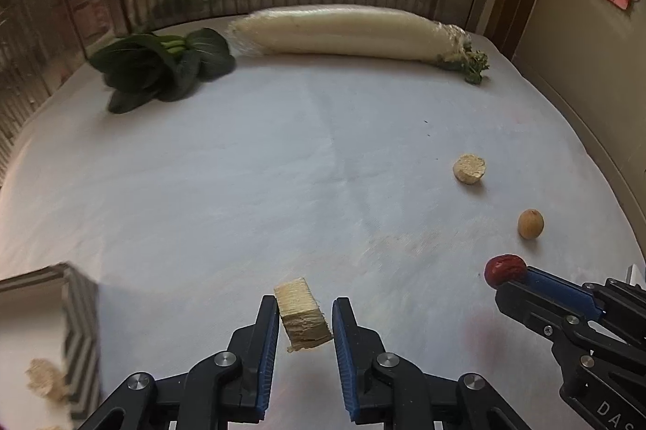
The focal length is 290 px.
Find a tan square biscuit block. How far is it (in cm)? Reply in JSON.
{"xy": [302, 319], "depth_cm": 11.3}
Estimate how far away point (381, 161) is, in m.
0.221
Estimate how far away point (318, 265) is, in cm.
17.8
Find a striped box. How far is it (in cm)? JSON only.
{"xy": [79, 340], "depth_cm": 12.6}
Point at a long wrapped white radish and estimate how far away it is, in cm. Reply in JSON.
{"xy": [344, 32], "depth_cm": 27.0}
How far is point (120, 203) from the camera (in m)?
0.198
